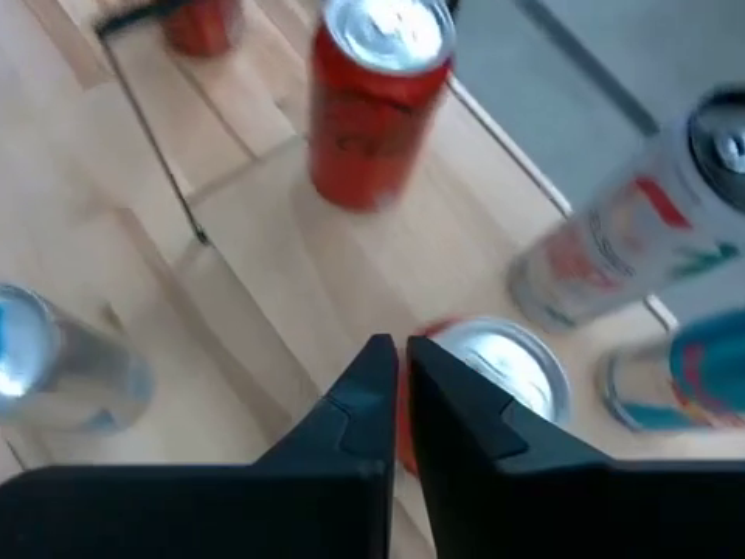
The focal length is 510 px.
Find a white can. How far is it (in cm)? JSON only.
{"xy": [727, 185], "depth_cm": 16.4}
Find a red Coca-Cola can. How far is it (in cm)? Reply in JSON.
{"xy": [385, 39], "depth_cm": 21.0}
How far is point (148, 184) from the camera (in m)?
0.36
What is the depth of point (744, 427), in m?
0.22
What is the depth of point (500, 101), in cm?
148.7
